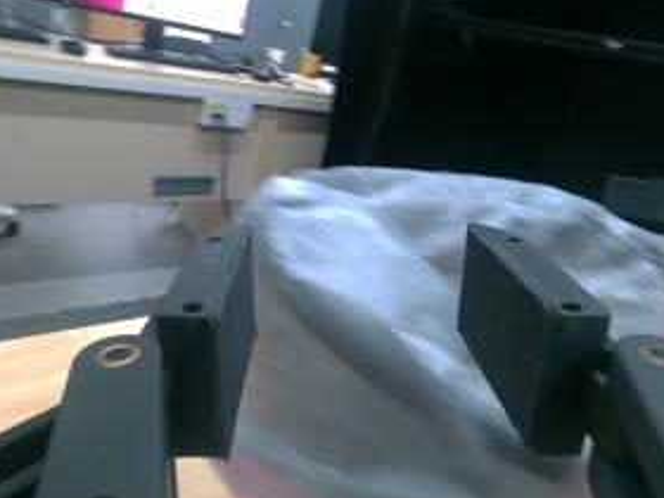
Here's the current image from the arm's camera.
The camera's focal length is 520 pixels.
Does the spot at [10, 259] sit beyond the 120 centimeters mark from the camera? yes
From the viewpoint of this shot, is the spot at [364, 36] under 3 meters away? yes
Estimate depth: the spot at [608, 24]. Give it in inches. Its depth is about 47.7 inches.
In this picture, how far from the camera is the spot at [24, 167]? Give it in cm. Around 135.6 centimeters.
